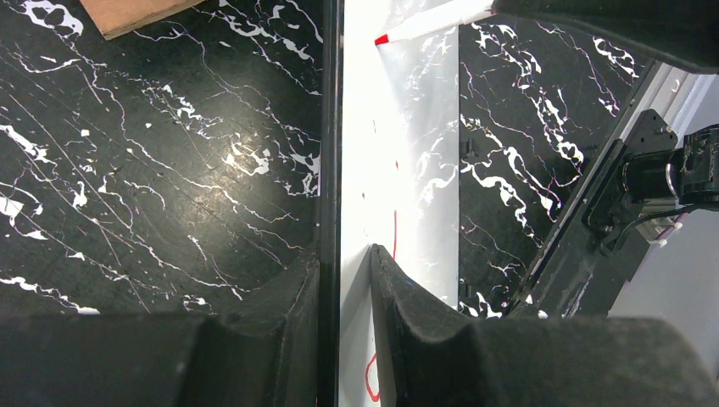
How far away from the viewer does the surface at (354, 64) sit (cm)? ~13.0 cm.
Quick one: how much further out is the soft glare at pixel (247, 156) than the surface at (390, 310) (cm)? ~25.8 cm.
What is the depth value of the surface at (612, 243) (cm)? ~46.5 cm.
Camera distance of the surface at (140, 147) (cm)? ~31.3 cm.
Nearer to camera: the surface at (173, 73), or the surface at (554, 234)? The surface at (173, 73).
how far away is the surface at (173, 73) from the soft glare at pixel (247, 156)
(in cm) ~9.6 cm.
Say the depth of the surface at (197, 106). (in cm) ~32.8 cm.
